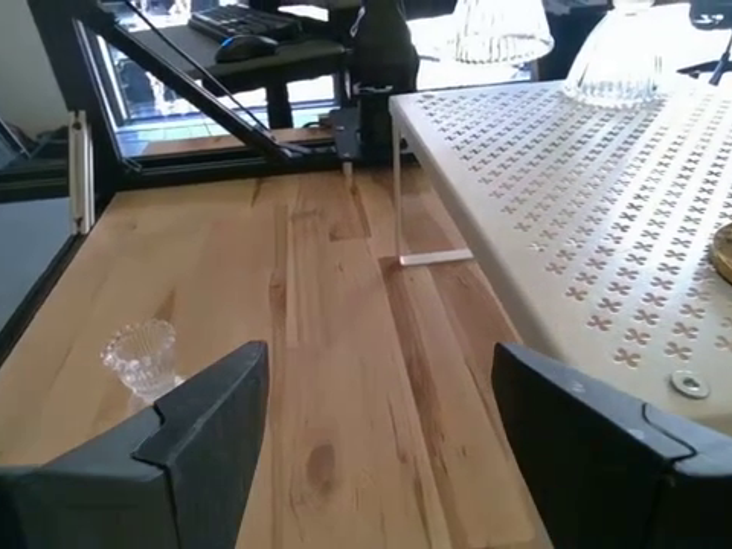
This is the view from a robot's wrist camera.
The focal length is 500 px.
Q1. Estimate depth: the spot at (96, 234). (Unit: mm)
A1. I'd say 556 millimeters.

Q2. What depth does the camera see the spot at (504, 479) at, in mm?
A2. Depth: 288 millimeters.

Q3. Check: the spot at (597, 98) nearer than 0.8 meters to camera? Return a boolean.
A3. true

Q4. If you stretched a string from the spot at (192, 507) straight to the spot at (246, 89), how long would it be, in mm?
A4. I'd say 1022 millimeters.

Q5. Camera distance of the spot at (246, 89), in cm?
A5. Maybe 97.8 centimeters.

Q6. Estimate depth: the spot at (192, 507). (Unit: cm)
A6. It's 6.4 centimeters away.

